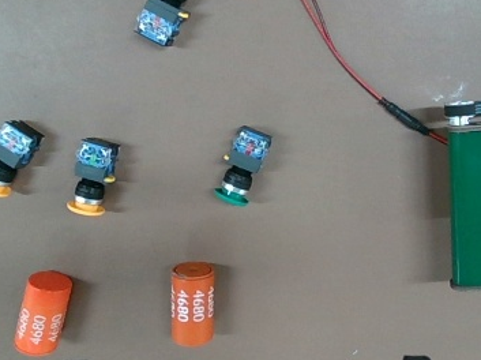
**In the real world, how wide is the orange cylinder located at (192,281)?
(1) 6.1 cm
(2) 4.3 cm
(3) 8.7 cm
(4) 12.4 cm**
2

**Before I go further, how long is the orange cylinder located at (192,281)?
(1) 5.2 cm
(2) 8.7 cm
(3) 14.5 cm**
2

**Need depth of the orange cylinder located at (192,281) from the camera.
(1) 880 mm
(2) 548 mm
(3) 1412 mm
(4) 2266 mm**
2

